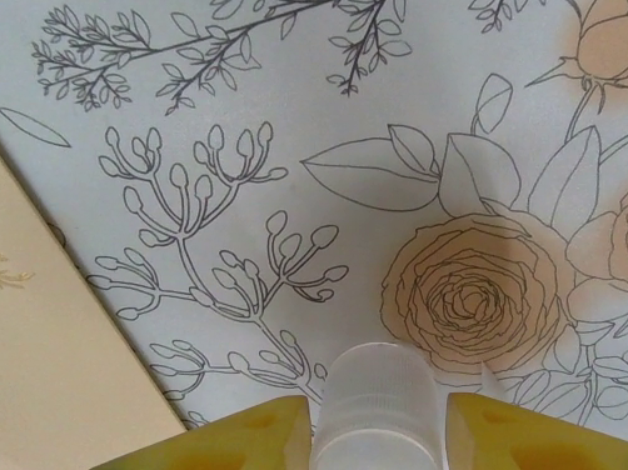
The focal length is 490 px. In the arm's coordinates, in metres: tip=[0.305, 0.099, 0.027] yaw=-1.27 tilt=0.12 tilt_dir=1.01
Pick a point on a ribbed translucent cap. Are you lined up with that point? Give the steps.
Ribbed translucent cap: at (375, 456)
Spot straight below the gripper: (378, 418)
Error right in the picture ~ 0.000 m
Error up in the picture ~ 0.000 m
Picture right, in the arm's axes = (cos(yaw), sin(yaw)) = (cos(-1.27), sin(-1.27)) = (0.296, -0.955)
Picture up, in the arm's axes = (-sin(yaw), cos(yaw)) = (0.955, 0.296)
Move = error right * picture right + error up * picture up = 0.000 * (0.296, -0.955) + 0.000 * (0.955, 0.296) = (0.000, 0.000) m
Target = tip + move = (0.305, 0.099) + (0.000, 0.000) = (0.305, 0.099) m
Length of the move = sqrt(0.000**2 + 0.000**2) = 0.000 m
Lined up (within 0.02 m)? 0.000 < 0.02, so yes
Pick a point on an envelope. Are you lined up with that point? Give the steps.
Envelope: at (64, 400)
Spot straight below the gripper: (378, 418)
Error right in the picture ~ -0.075 m
Error up in the picture ~ -0.010 m, ignoring height (the point only appears above the landing spot because of the viewpoint)
Picture right, in the arm's axes = (cos(yaw), sin(yaw)) = (cos(-1.27), sin(-1.27)) = (0.296, -0.955)
Picture up, in the arm's axes = (-sin(yaw), cos(yaw)) = (0.955, 0.296)
Move = error right * picture right + error up * picture up = -0.075 * (0.296, -0.955) + (-0.010) * (0.955, 0.296) = (-0.032, 0.069) m
Target = tip + move = (0.305, 0.099) + (-0.032, 0.069) = (0.273, 0.168) m
Length of the move = sqrt((-0.032)**2 + 0.069**2) = 0.076 m
Lined up (within 0.02 m)? 0.076 >= 0.02, so no
